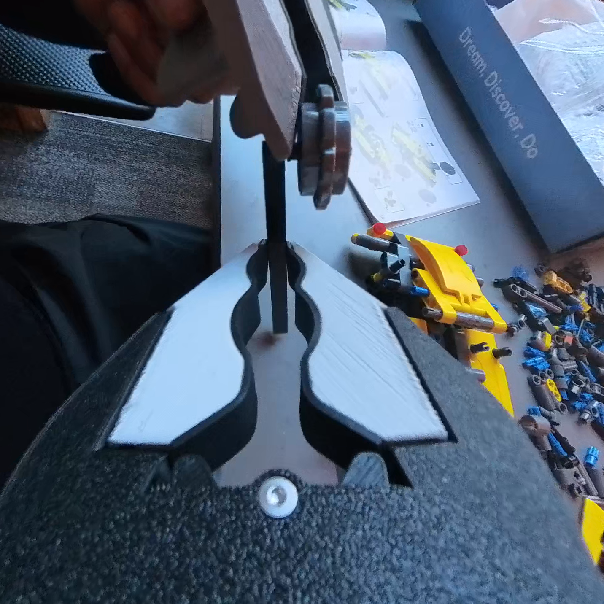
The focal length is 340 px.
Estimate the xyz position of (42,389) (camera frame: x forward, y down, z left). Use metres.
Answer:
(0.177, 0.046, 0.140)

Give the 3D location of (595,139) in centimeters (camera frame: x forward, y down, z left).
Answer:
(34.8, -16.4, -29.0)

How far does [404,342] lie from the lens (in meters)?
0.089

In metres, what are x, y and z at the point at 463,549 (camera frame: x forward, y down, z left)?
(0.050, 0.033, -0.022)

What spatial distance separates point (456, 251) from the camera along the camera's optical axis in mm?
239

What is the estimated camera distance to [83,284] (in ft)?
0.747

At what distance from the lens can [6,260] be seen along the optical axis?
0.218 metres

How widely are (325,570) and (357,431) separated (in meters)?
0.024

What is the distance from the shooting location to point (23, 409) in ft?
0.522

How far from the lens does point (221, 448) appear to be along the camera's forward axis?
0.071 meters

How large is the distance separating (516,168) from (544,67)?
6.73 inches

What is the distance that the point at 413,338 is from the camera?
90 millimetres

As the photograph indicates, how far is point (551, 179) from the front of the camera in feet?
0.963

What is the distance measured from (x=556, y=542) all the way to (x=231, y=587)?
0.048 metres

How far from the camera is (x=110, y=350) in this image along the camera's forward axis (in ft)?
0.736

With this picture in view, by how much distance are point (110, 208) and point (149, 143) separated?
10.13 inches

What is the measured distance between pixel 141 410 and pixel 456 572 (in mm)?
57
